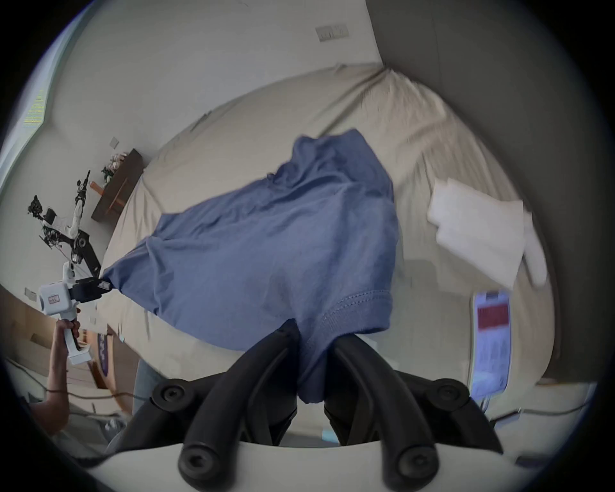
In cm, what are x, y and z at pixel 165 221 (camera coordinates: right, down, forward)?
(-44.5, -7.8, 45.8)

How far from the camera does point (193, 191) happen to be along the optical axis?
0.48m

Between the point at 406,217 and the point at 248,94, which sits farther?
the point at 248,94

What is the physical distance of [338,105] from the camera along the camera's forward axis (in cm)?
45.0

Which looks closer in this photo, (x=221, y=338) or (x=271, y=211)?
(x=221, y=338)

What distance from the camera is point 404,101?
0.39 metres

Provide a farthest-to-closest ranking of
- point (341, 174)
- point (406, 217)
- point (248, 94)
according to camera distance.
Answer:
point (248, 94)
point (341, 174)
point (406, 217)

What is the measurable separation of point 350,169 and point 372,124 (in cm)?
20.4

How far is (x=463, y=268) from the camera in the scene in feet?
0.61

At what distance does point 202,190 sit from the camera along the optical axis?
0.47 meters

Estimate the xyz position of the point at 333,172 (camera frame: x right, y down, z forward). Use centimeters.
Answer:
(4.4, -12.6, 29.2)

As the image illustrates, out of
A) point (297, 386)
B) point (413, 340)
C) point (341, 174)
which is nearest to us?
point (297, 386)

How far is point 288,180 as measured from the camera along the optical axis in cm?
33.7

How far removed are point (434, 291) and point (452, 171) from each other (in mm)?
226

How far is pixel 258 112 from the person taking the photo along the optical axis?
24.65 inches

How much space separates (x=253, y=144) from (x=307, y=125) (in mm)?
171

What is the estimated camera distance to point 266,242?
27.9 cm

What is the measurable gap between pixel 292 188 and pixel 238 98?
1181 mm

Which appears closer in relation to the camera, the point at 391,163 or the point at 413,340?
the point at 413,340

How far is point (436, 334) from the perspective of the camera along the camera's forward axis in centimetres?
16.9

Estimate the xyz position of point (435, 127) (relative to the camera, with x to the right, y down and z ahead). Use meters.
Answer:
(0.308, -0.287, 0.304)

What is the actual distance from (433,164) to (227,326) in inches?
17.84

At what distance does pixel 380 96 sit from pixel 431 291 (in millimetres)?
594
